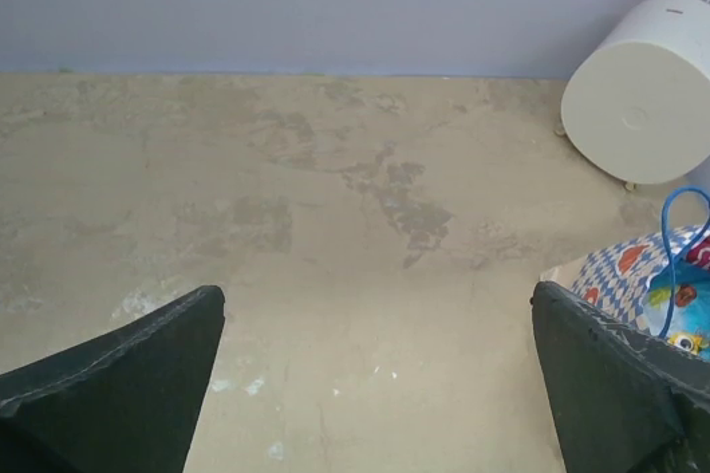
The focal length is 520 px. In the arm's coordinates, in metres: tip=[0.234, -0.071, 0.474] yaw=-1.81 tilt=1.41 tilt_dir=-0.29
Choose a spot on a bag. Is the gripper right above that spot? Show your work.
Bag: at (614, 276)
Going straight down, the gripper lands at: (265, 471)
Gap right in the picture ~ 0.307 m
Gap up in the picture ~ 0.163 m
Picture right, in the arm's axes = (cos(yaw), sin(yaw)) = (cos(-1.81), sin(-1.81)) = (-0.237, -0.972)
Picture up, in the arm's axes = (-sin(yaw), cos(yaw)) = (0.972, -0.237)
Move = gap right * picture right + gap up * picture up = 0.307 * (-0.237, -0.972) + 0.163 * (0.972, -0.237) = (0.086, -0.337) m
Target = tip + move = (0.234, -0.071) + (0.086, -0.337) = (0.320, -0.408) m
Length of the move = sqrt(0.086**2 + (-0.337)**2) = 0.348 m
Lined up (within 0.02 m)? 0.348 >= 0.02, so no
